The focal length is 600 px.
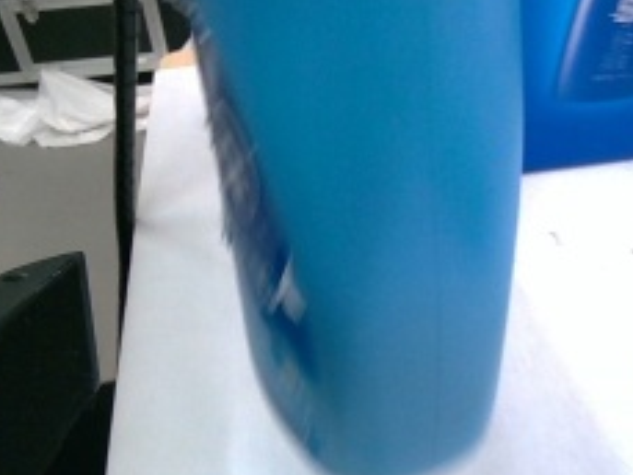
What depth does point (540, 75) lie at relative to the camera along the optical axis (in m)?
0.318

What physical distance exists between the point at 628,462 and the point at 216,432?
0.505 feet

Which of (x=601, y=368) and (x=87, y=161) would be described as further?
(x=87, y=161)

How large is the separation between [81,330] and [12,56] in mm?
1994

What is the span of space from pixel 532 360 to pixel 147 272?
0.626 feet

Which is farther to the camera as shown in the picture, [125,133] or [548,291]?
[125,133]

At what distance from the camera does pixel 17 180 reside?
160.0 centimetres

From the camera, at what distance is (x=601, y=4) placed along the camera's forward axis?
11.66 inches

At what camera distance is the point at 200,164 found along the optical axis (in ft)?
1.275

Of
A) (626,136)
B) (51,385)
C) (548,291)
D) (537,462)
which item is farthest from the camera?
(626,136)

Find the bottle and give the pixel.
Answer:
[360, 186]

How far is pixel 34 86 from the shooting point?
1.858 m

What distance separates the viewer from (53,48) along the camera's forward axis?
178.3 centimetres

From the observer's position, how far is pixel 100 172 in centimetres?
159.9

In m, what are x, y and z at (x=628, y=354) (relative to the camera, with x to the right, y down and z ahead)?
(0.132, 0.050, 0.251)

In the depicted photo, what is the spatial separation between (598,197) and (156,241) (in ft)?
0.813

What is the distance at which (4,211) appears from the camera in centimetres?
149.4

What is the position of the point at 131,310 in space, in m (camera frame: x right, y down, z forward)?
(-0.089, 0.036, 0.291)
